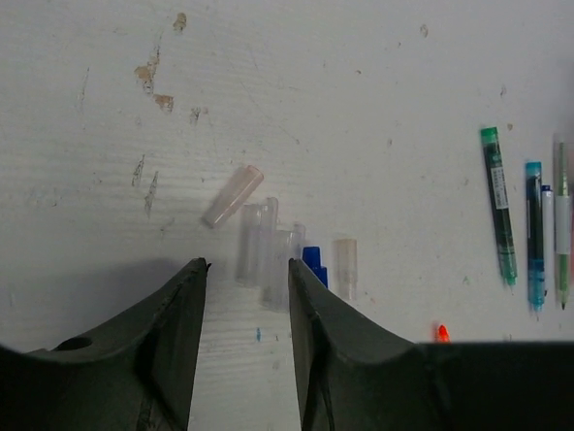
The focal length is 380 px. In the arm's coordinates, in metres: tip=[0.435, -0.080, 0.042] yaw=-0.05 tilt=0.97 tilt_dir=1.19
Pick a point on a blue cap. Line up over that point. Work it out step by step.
Blue cap: pixel (309, 251)
Spot straight below the gripper: (222, 256)
Gap right in the image: about 0.045 m
Gap up in the image: about 0.002 m
Image right, in the arm's axes = (cos(yaw), sin(yaw)) = (cos(-0.05), sin(-0.05)) = (0.999, -0.050)
Image up, in the arm's axes = (-sin(yaw), cos(yaw)) = (0.050, 0.999)
Move = gap right * image right + gap up * image up = 0.045 * (0.999, -0.050) + 0.002 * (0.050, 0.999) = (0.045, 0.000) m
Goal = tip + move = (0.435, -0.080) + (0.045, 0.000) = (0.480, -0.080) m
Distance to move = sqrt(0.045^2 + 0.000^2) = 0.045 m
Lined up before moving (within 0.02 m)? 0.045 >= 0.02, so no
